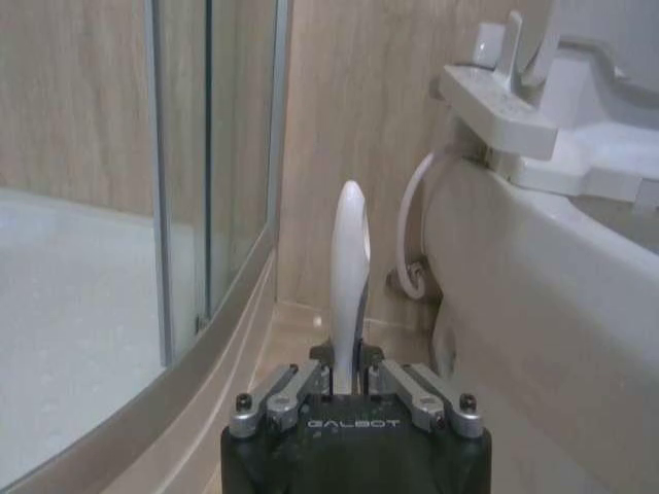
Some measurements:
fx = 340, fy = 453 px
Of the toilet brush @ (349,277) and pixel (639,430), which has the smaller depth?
the toilet brush @ (349,277)

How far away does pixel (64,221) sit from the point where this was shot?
roughly 81.4 cm

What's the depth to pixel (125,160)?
roughly 85.2 cm

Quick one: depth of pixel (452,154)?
roughly 60.8 cm

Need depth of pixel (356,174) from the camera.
roughly 81.4 cm

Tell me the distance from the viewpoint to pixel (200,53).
roughly 41.2 cm

